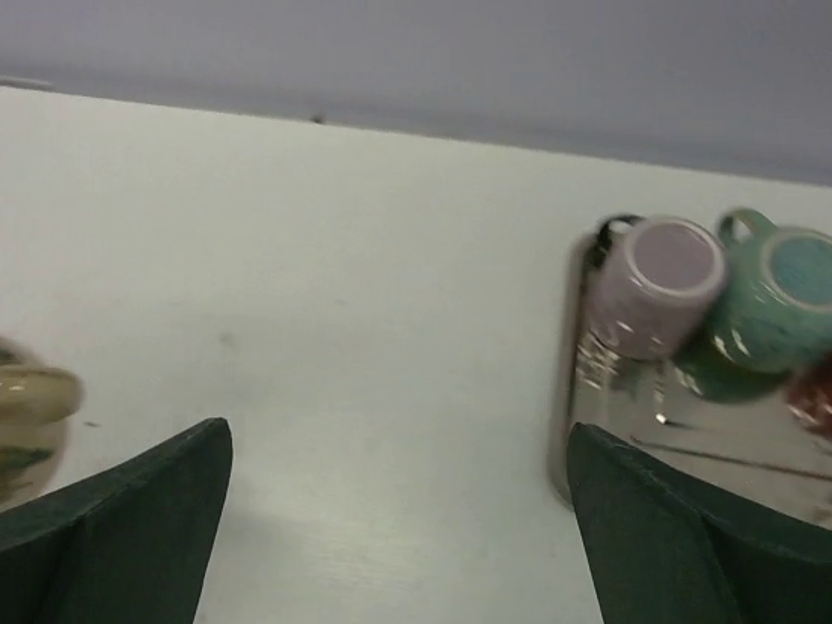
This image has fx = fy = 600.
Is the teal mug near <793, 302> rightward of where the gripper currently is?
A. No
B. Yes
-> B.
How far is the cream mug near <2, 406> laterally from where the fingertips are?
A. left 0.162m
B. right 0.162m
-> A.
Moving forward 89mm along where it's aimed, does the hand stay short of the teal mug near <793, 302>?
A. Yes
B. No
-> A.
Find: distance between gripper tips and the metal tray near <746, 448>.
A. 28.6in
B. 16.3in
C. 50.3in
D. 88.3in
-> B.
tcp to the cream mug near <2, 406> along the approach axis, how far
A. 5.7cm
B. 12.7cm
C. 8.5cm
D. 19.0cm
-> A.
